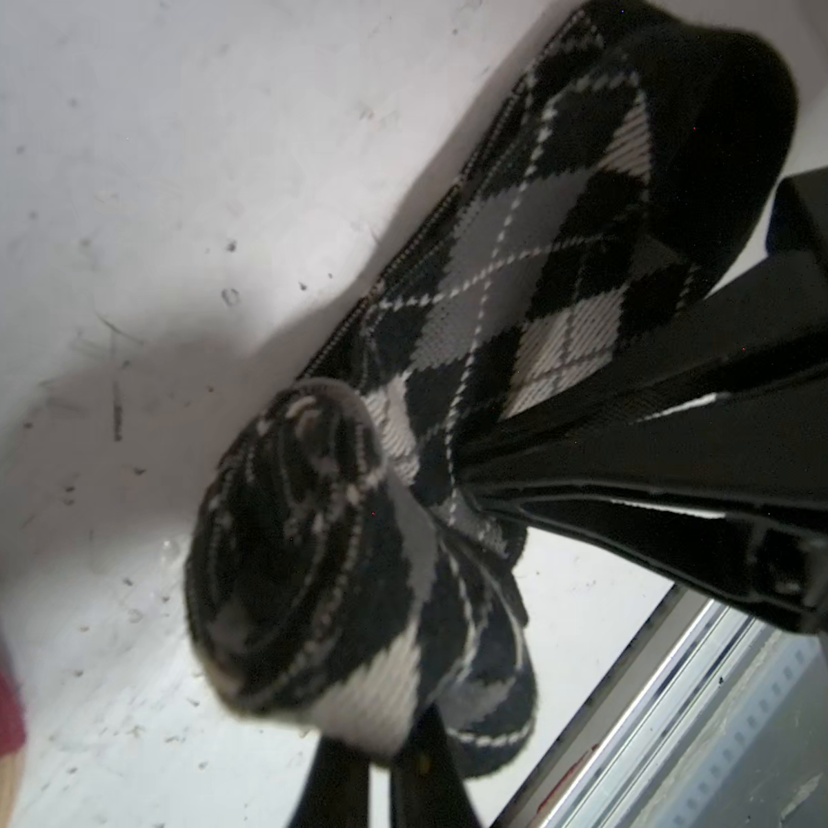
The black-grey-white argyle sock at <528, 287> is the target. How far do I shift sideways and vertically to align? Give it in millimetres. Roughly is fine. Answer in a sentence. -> Move 38 mm to the right and 60 mm up to align with the black-grey-white argyle sock at <528, 287>.
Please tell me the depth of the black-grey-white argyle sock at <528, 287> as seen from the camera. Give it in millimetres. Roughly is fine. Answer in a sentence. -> Its depth is about 114 mm.
